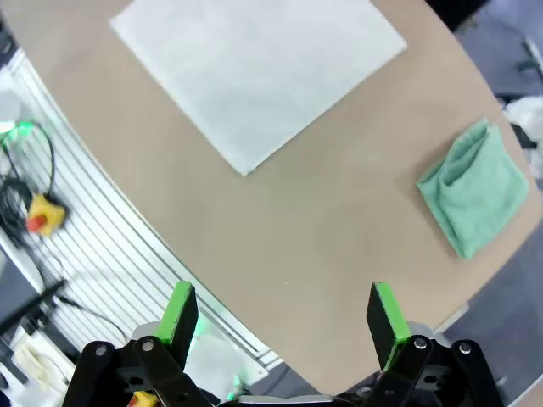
Question: Verify: the green towel at (475, 186) has smaller depth from the camera than the yellow-red button box at (41, 217).
Answer: Yes.

Question: I'm trying to figure out if the white towel at (254, 68) or the spot at pixel (407, 315) is closer to the camera. Which?
Answer: The white towel at (254, 68) is nearer.

Question: What's the z-distance of the spot at pixel (131, 133) from the camera?
Answer: I'd say 439 mm.

Question: Between the spot at pixel (407, 315) and the white towel at (254, 68), how far is it?
Answer: It's about 491 mm.

Question: How far back from the lens is the spot at pixel (275, 59)?
Answer: The camera is 418 mm from the spot at pixel (275, 59).

Question: What is the Euclidean distance between the spot at pixel (149, 141) and the green towel at (475, 186)?
Answer: Somewhere around 513 mm.

